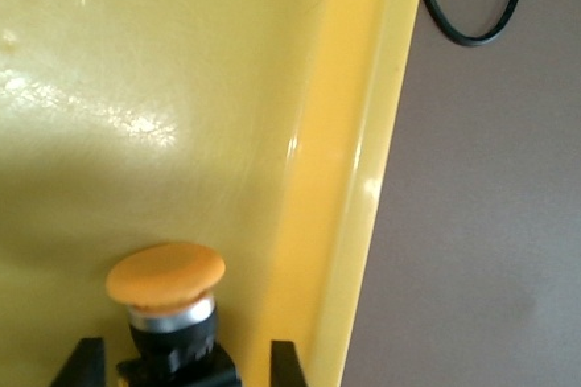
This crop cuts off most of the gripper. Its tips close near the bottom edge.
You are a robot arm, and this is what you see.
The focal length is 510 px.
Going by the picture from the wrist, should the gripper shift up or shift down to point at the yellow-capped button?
Up

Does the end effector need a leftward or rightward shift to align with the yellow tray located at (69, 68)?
Left

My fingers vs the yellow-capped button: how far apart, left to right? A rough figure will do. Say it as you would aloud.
Left: nine millimetres

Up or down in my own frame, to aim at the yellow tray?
Up

